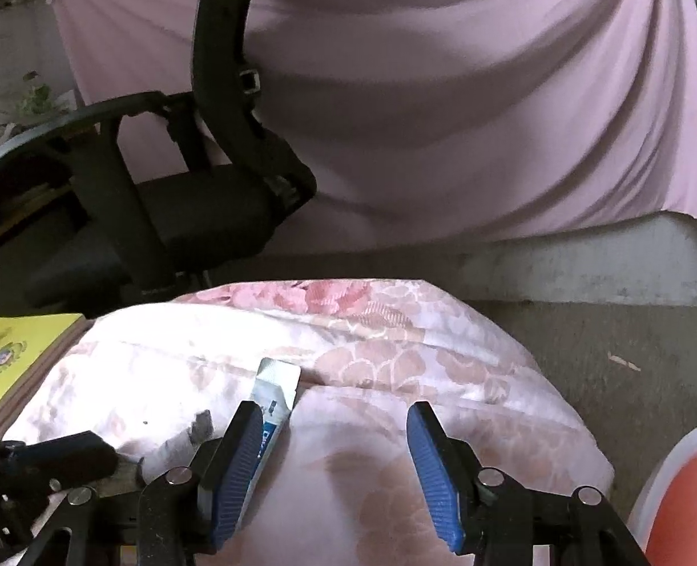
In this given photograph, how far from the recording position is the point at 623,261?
908mm

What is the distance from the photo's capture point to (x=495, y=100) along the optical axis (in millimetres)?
709

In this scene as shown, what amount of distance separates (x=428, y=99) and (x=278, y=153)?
0.437 meters

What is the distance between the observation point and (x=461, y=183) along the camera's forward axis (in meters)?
0.829

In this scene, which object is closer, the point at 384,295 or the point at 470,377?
the point at 470,377

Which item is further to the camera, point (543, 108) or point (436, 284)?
point (436, 284)

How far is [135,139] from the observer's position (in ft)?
2.455

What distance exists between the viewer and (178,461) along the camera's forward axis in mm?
129

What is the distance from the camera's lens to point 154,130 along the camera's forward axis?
74.6 cm

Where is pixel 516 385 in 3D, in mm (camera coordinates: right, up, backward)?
(85, -50, -157)

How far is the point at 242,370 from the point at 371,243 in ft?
2.600

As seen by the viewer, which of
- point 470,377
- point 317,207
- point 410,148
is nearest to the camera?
point 470,377

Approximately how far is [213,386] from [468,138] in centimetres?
81.6

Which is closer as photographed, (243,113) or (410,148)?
(243,113)

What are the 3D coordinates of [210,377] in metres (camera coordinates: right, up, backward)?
(-0.071, -0.048, -0.167)

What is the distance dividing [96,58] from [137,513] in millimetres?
1097

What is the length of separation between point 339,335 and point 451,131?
75.5 centimetres

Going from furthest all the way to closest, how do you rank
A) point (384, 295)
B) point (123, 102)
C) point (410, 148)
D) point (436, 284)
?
point (436, 284), point (410, 148), point (123, 102), point (384, 295)

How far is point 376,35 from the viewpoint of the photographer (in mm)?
657

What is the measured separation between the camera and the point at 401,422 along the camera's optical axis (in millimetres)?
141

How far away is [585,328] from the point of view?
932 mm

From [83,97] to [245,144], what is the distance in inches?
27.92

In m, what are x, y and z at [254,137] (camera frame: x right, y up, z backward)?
(-0.124, 0.201, -0.440)
